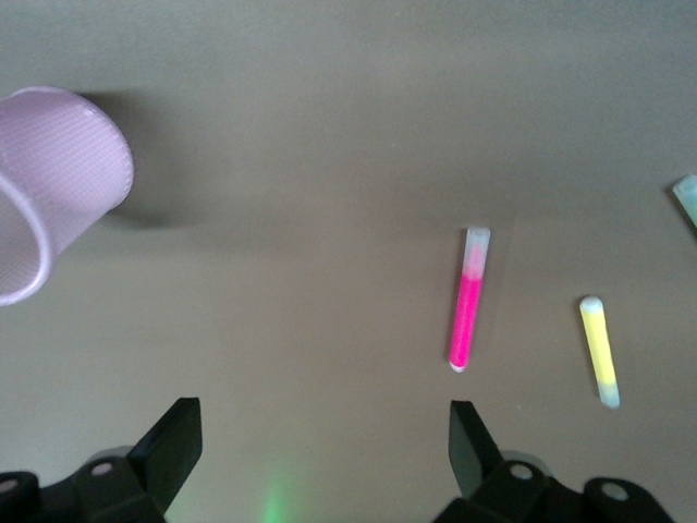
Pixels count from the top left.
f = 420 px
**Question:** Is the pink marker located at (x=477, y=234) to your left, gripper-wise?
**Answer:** no

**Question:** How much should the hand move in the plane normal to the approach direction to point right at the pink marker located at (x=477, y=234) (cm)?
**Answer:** right by 10, up by 7

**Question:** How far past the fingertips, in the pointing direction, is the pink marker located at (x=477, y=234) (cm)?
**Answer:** 14

